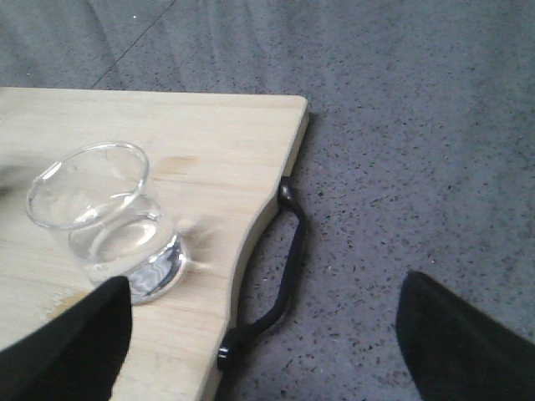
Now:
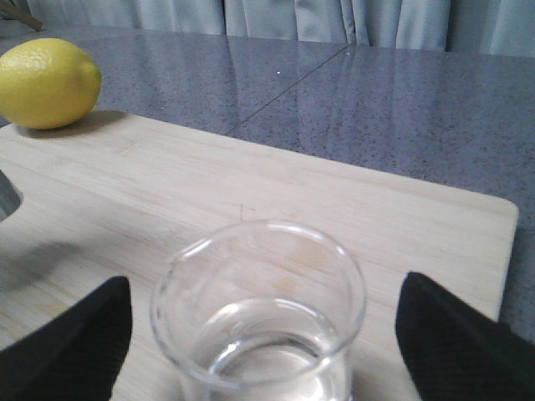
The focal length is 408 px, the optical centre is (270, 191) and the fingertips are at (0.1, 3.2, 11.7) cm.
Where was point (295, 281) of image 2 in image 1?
[154, 185]
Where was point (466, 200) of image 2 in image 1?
[272, 102]
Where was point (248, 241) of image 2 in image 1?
[88, 162]
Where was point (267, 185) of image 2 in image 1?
[127, 124]
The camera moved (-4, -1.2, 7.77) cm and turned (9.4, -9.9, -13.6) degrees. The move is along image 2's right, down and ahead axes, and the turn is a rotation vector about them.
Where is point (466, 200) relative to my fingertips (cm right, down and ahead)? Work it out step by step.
In image 1: (272, 102)
Lens distortion: small
With the camera's turn undone = (272, 102) rotated by (-9.4, 9.9, 13.6) degrees = (355, 180)
Shift in x = 355 - 466 = -111 px
Pixels from centre = 355 - 270 = 85 px
Depth = (focal length * move right - pixels from centre * move ahead) / shift = (408 * (-4) - 85 * 7.77) / (-111) = (-1632 - 660.45) / (-111) = -2292.45 / (-111) = 20.7 cm
Right of the camera = (x - centre x) * depth / focal length = (466 - 270) * 20.7 / 408 = 9.9 cm
Down from the camera = (y - centre y) * depth / focal length = (200 - 191) * 20.7 / 408 = 0.5 cm
From the fingertips = (right, down, depth) - fingertips = (9.9, 0.5, 20.7) - (0.1, 3.2, 11.7) = (9.8, -2.7, 9.0) cm
Would the fingertips close on that exact spot? no
